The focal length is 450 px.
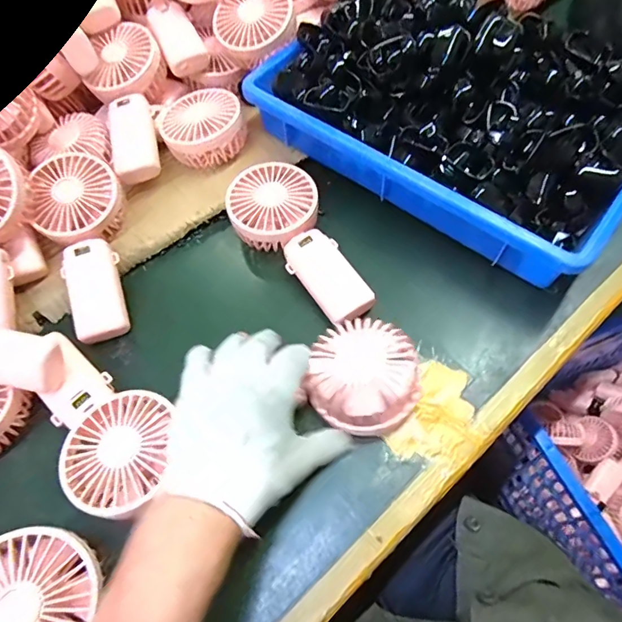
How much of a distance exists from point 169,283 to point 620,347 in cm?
91.1

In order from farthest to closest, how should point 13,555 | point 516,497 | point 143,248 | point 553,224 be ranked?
point 516,497 > point 143,248 > point 553,224 > point 13,555

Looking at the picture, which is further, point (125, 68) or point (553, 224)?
point (125, 68)

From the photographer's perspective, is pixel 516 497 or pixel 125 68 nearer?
pixel 125 68

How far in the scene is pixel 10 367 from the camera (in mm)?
342

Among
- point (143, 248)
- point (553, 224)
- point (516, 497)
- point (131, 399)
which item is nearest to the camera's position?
point (131, 399)

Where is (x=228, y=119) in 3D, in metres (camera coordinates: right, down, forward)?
(-0.085, -0.196, 0.461)

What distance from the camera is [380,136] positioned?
0.444m

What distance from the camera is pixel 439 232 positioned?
1.436ft

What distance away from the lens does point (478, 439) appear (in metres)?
0.347

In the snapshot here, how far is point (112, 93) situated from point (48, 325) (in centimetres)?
24.7

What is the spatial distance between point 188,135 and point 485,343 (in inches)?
13.71

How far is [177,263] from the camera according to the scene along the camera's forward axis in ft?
1.508

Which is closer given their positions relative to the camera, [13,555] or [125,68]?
[13,555]

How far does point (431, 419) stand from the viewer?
356mm

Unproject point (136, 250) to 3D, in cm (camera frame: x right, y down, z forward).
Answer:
(-17.4, -6.0, 44.8)

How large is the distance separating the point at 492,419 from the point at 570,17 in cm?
61.8

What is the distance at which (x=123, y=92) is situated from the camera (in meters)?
0.470

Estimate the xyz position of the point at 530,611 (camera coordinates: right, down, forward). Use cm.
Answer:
(16.4, 22.4, 33.5)

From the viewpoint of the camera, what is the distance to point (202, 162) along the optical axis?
1.546 feet

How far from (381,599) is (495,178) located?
1.380 ft

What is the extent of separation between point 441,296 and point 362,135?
0.582ft

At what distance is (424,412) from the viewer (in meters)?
0.358
